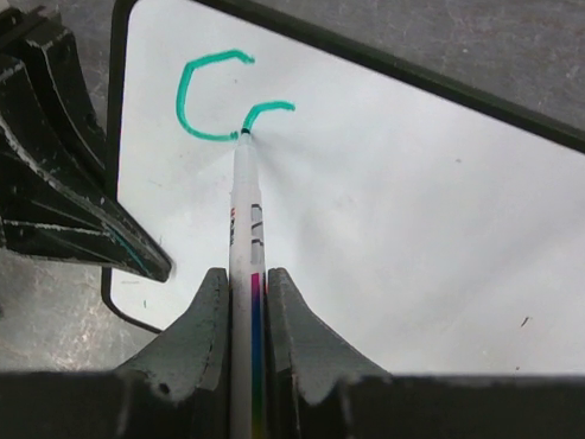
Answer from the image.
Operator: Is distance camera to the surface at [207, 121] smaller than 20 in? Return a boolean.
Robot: True
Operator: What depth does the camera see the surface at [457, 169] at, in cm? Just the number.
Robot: 18
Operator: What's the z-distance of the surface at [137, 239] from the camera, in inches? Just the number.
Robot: 9
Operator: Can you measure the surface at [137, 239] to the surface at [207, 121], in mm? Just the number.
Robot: 75
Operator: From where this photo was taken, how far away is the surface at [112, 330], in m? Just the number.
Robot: 0.32
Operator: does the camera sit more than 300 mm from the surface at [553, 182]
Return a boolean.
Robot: False
